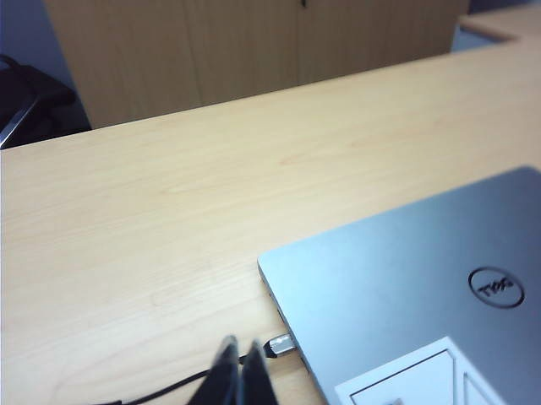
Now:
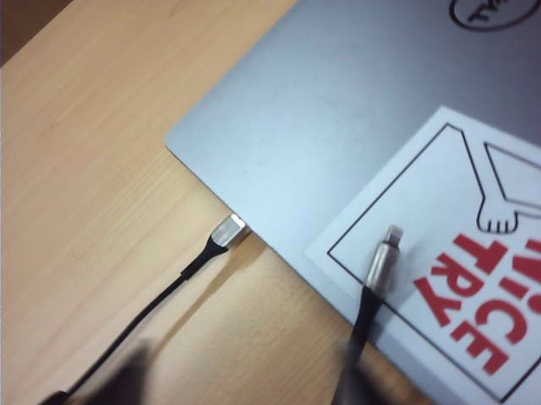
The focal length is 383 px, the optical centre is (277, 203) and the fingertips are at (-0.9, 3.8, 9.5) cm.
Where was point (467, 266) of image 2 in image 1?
out of view
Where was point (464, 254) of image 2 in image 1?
out of view
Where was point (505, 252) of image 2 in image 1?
out of view
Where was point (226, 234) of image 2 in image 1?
[280, 346]
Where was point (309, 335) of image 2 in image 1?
out of view
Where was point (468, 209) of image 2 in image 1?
out of view
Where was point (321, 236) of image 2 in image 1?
[348, 382]
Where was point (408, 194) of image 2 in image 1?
[412, 383]
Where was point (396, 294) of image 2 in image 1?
out of view
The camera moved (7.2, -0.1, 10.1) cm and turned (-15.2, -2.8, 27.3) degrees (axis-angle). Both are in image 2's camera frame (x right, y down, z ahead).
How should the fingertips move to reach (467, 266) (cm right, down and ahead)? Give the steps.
Match in image 1: out of view, so can't triangulate
Depth by eye ~ 13.7 cm
Right of the camera = (x - centre x) * depth / focal length = (467 - 277) * 13.7 / 383 = 6.8 cm
Down from the camera = (y - centre y) * depth / focal length = (266 - 203) * 13.7 / 383 = 2.3 cm
Offset = (right, down, depth) - fingertips = (6.8, 2.3, 13.7) - (-0.9, 3.8, 9.5) = (7.7, -1.5, 4.2) cm
If I closed now, would that point be between the fingertips? no
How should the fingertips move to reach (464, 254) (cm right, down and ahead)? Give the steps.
Match in image 1: out of view, so can't triangulate
Depth by eye ~ 13.9 cm
Right of the camera = (x - centre x) * depth / focal length = (464 - 277) * 13.9 / 383 = 6.8 cm
Down from the camera = (y - centre y) * depth / focal length = (254 - 203) * 13.9 / 383 = 1.9 cm
Offset = (right, down, depth) - fingertips = (6.8, 1.9, 13.9) - (-0.9, 3.8, 9.5) = (7.7, -1.9, 4.4) cm
If I closed now, would that point be between the fingertips? no
